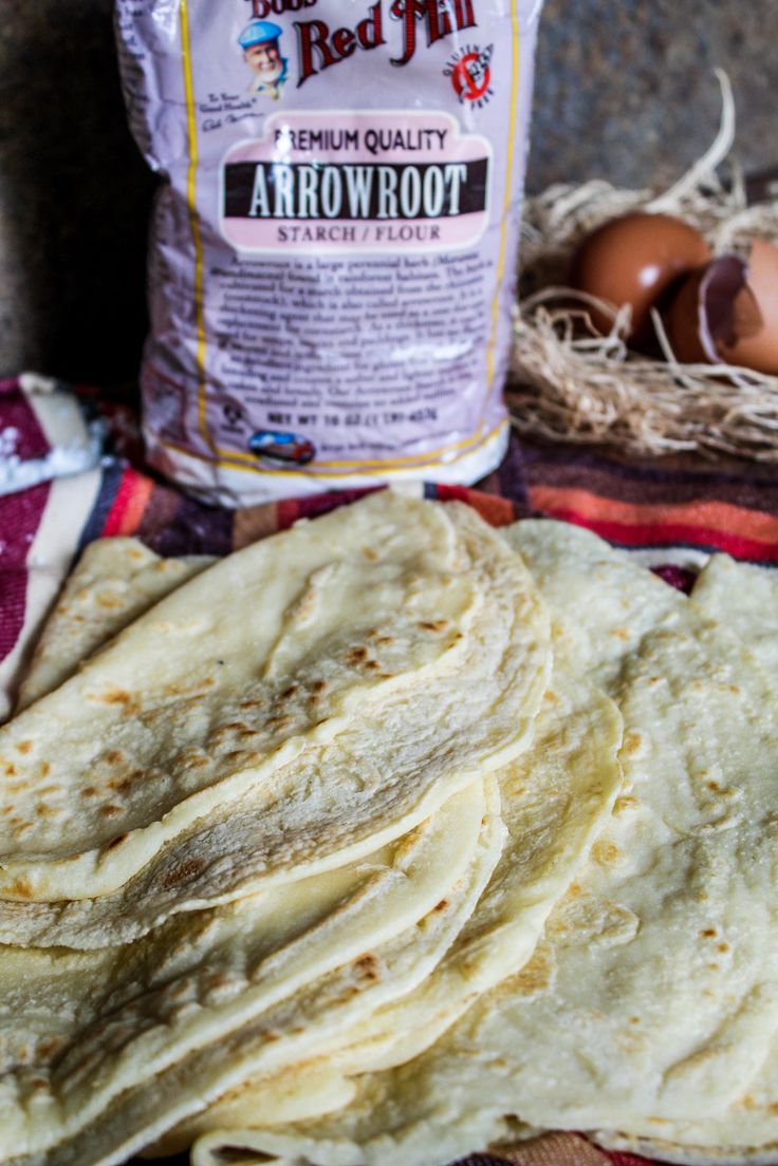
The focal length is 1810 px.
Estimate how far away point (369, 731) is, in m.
0.484
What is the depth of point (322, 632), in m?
0.525
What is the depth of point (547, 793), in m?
0.477
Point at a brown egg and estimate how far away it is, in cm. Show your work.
Location: (635, 265)
Opposite edges: (579, 290), (698, 231)
Apparent span = √((698 - 579)² + (290 - 231)²) = 133 px
Physical span ≈ 5.0 cm
Depth = focal length · physical span / apparent span = 1810 · 5.0 / 133 = 68.0 cm
